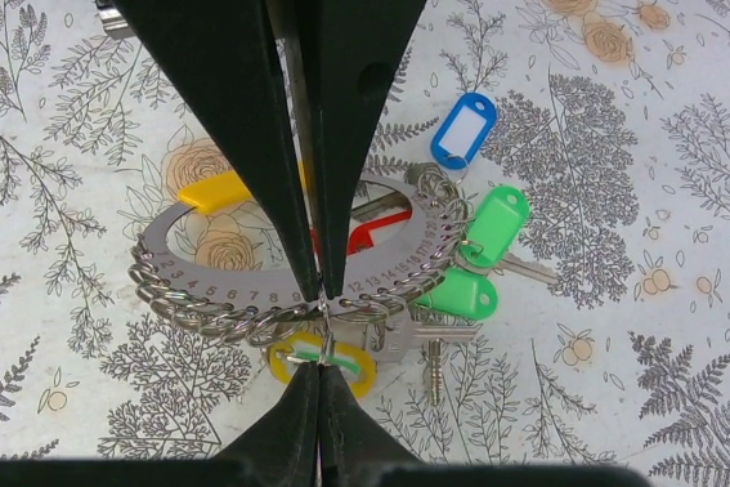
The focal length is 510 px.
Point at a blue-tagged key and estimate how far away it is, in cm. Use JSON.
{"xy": [465, 129], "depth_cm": 25.1}
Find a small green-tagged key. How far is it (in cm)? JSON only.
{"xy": [465, 295], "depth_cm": 22.8}
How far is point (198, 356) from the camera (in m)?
0.213
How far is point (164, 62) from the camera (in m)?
0.083
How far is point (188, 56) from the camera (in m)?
0.083
